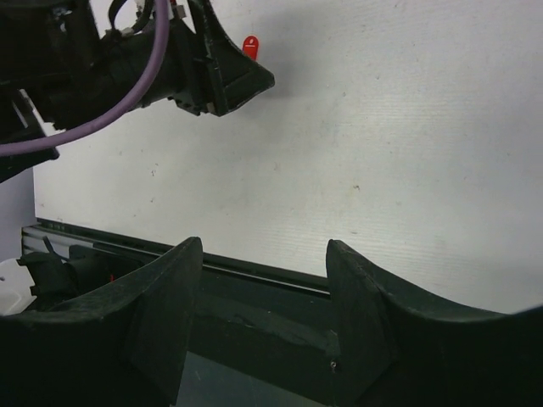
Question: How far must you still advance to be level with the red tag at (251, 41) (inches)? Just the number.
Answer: 13.1

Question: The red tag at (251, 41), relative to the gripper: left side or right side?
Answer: left

